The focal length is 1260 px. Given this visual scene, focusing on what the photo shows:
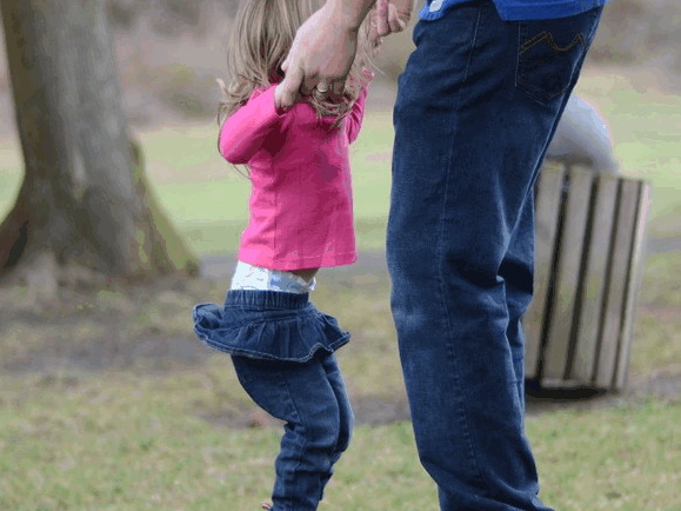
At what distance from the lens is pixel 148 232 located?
8.86 m

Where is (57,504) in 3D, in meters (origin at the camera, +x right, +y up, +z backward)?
(-0.97, -0.85, -4.35)

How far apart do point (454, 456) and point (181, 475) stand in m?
2.25

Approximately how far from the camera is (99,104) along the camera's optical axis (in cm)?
864

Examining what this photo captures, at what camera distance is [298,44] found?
2574mm

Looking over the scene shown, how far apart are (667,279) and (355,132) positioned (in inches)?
247

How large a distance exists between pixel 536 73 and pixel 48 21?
6423 mm

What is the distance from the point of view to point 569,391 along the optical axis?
573 cm

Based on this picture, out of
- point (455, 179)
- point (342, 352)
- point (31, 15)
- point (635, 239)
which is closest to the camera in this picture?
point (455, 179)

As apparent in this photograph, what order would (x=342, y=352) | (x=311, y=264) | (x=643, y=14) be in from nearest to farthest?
(x=311, y=264)
(x=342, y=352)
(x=643, y=14)

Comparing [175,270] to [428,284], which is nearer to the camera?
[428,284]

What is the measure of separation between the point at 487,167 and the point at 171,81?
106ft

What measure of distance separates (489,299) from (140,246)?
6.37 metres

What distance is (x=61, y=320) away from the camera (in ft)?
26.2

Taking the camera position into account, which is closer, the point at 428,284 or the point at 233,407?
the point at 428,284

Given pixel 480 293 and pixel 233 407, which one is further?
pixel 233 407

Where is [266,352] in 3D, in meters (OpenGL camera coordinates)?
(-0.18, -0.23, -3.04)

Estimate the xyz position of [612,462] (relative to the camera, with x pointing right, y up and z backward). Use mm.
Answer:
(967, -734, -4498)

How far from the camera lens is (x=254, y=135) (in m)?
2.90

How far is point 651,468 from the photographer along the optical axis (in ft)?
14.3

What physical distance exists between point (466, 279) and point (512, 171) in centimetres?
24

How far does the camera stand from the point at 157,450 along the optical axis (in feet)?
16.8

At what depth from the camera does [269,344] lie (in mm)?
3047
